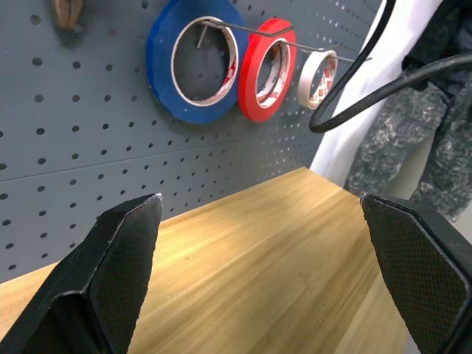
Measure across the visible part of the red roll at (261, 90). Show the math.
Actual size ≈ 9.8 cm
Opposite edges: (254, 120), (275, 37)
Size in the image = sqrt((275 - 254)^2 + (120 - 37)^2) = 86 px
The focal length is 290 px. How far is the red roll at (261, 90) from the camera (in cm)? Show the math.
Distance = focal length * actual size / size in the image = 290 * 9.8 / 86 = 33.0 cm
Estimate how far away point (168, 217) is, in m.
0.386
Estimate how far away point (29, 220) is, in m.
0.245
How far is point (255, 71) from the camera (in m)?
0.315
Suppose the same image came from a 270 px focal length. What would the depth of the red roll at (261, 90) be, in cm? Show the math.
Distance = focal length * actual size / size in the image = 270 * 9.8 / 86 = 30.8 cm
